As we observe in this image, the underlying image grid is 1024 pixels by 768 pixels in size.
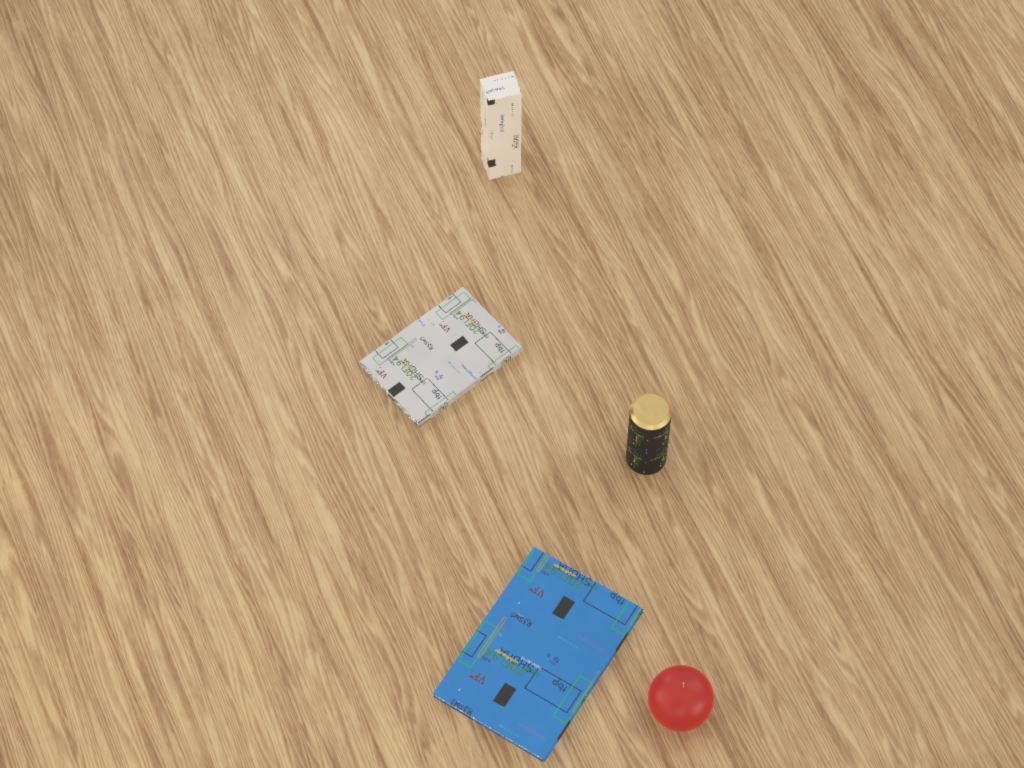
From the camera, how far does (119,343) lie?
11.136ft

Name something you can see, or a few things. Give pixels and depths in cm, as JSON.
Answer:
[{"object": "book", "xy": [538, 654], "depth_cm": 316.5}]

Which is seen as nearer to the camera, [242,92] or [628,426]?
[628,426]

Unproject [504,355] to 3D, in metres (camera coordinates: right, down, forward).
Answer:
(-0.010, -0.038, 3.372)

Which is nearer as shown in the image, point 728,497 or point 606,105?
point 728,497

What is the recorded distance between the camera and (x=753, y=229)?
3.484m

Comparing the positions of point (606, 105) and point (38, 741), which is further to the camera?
point (606, 105)

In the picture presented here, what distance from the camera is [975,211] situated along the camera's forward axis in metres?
3.499

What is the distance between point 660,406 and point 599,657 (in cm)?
32.4

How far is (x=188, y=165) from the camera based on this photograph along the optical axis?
11.592ft

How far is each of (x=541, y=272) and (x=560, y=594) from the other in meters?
0.484

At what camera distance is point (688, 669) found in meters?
3.096

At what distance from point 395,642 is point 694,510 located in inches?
16.69

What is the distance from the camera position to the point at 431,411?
3331 mm

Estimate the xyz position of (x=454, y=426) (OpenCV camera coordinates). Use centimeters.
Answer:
(-7.6, 5.6, 333.4)

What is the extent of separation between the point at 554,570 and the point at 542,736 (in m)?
0.224

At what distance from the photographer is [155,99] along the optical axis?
3.588 m

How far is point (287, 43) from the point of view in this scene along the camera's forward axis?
3636mm
